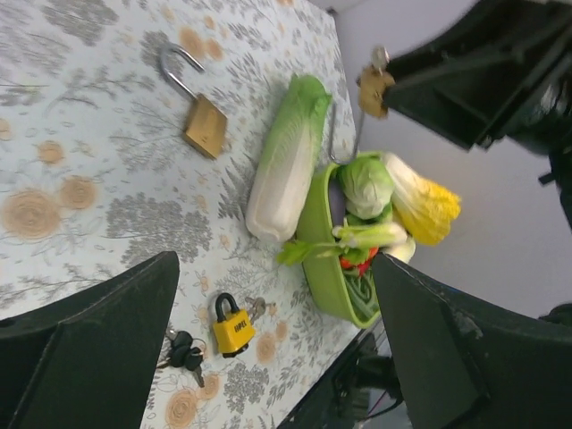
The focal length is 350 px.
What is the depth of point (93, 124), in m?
0.32
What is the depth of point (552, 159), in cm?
30.8
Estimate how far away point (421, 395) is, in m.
0.10
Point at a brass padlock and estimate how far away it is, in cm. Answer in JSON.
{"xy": [206, 125], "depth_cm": 41.9}
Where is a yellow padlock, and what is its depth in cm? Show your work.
Location: (233, 330)
Opposite edges: (218, 297), (241, 352)
Span in the image = sqrt((241 - 218)**2 + (352 - 297)**2) = 60 px
True span ~ 6.9 cm
Depth = focal length * true span / span in the image = 350 * 6.9 / 60 = 40.2 cm
